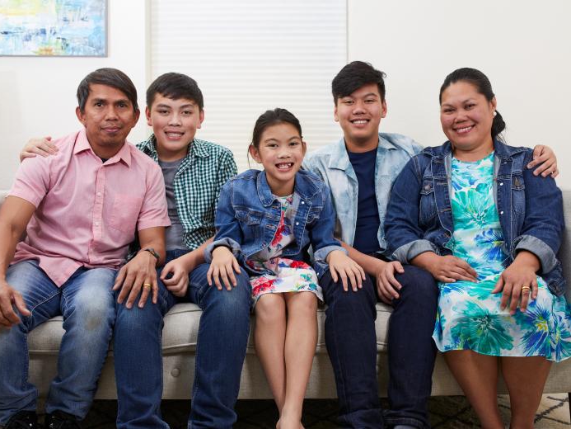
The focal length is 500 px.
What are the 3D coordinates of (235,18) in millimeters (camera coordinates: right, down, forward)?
(-252, -982, 2526)

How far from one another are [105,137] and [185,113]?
0.29 meters

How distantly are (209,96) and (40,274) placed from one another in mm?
1401

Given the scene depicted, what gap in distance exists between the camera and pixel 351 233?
5.67 feet

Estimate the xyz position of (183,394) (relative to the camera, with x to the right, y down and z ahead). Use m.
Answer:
(-0.28, 0.50, 1.39)

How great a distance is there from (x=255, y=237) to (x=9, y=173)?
1.57 m

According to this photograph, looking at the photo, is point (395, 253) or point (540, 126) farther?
point (540, 126)

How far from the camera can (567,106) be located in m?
2.38

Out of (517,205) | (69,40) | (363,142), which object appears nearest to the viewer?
(517,205)

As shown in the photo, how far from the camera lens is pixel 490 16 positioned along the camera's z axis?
236cm

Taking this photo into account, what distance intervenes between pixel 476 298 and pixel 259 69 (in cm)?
166

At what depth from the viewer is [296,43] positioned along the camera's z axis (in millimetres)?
2540

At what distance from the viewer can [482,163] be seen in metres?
1.62

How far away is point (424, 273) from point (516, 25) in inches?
60.9

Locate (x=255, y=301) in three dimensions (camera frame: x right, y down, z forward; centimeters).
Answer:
(-8, 24, 139)

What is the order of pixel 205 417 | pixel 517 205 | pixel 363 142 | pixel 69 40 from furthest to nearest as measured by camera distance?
pixel 69 40 → pixel 363 142 → pixel 517 205 → pixel 205 417

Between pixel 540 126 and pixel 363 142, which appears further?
pixel 540 126

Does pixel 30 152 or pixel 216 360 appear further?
pixel 30 152

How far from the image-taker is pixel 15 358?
48.6 inches

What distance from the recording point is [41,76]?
2406 mm

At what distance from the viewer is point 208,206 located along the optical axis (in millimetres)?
1700

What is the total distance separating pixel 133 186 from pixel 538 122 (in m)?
1.89

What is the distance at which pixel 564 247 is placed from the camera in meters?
1.47
